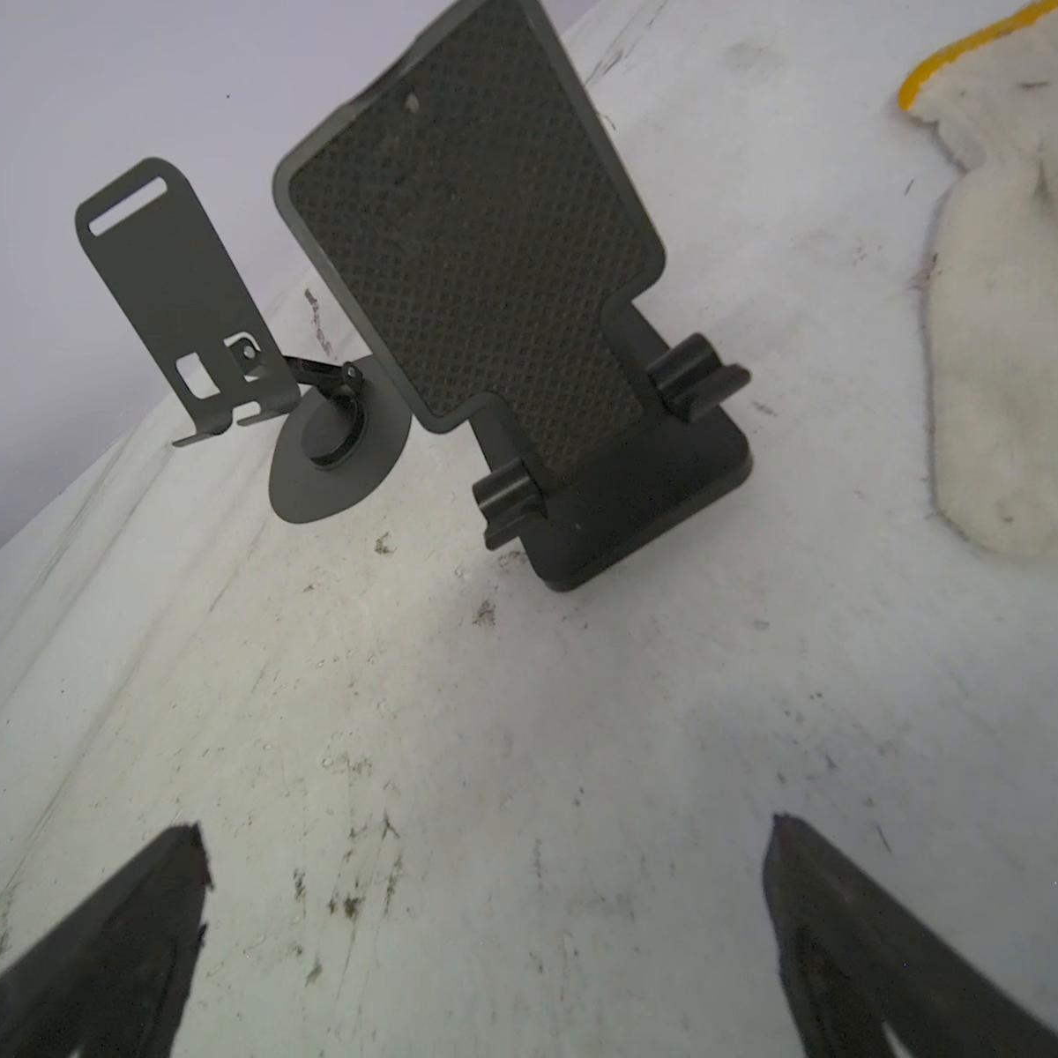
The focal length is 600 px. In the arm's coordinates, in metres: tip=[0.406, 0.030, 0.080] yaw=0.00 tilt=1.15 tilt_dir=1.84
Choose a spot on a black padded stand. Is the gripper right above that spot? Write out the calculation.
Black padded stand: at (465, 214)
Spot straight below the gripper: (611, 882)
Gap right in the picture ≈ 0.016 m (measured parallel to the ground, though from here the point appears left of the landing spot)
Gap up in the picture ≈ 0.115 m
Picture right, in the arm's axes = (cos(yaw), sin(yaw)) = (cos(0.00), sin(0.00)) = (1.000, 0.000)
Picture up, in the arm's axes = (-sin(yaw), cos(yaw)) = (0.000, 1.000)
Move = gap right × picture right + gap up × picture up = 0.016 × (1.000, 0.000) + 0.115 × (0.000, 1.000) = (0.016, 0.115) m
Goal = tip + move = (0.406, 0.030) + (0.016, 0.115) = (0.422, 0.145) m
Distance to move = √(0.016² + 0.115²) = 0.116 m
Lined up (within 0.02 m)? 0.116 ≥ 0.02, so no
